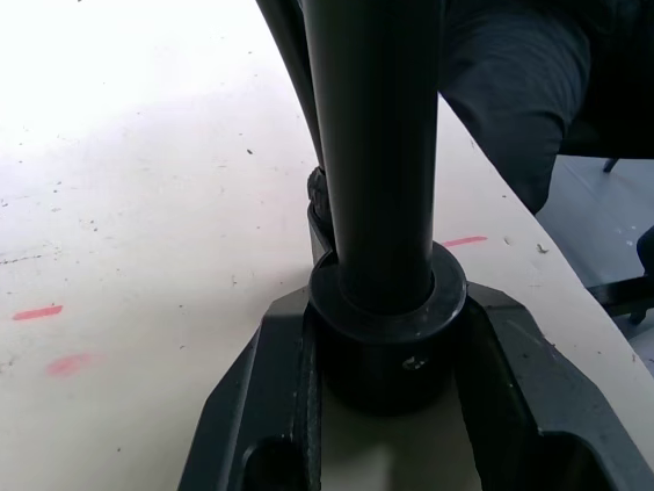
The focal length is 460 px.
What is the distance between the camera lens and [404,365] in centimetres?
7.6

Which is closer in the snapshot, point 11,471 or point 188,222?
point 11,471

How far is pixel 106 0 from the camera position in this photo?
0.302m

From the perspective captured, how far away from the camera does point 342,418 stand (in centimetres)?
9.3

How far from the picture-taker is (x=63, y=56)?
24.2cm

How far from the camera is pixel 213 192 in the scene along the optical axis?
15.1 centimetres

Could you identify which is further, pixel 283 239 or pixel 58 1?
pixel 58 1

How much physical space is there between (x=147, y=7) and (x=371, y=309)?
298 mm

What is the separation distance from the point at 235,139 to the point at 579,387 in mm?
146

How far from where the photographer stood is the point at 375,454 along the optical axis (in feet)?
0.291

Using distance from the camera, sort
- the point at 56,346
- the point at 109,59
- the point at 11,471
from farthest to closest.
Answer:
the point at 109,59 → the point at 56,346 → the point at 11,471

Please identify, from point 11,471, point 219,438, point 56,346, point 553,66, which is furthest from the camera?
point 553,66

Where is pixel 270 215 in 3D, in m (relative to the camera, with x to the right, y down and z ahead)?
(-0.017, -0.009, 0.141)

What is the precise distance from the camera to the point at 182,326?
0.112 meters

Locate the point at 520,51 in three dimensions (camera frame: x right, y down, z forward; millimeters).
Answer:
(239, -240, 550)

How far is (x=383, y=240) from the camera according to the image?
0.220 ft

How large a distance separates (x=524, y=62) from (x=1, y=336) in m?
0.592

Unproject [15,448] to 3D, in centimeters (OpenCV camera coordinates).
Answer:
(-6.4, 4.2, 9.4)

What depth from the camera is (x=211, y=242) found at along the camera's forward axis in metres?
0.134

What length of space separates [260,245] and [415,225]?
0.072m

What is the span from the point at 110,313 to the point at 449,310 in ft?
0.284

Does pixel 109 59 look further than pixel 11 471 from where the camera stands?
Yes

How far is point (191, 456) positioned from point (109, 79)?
212mm
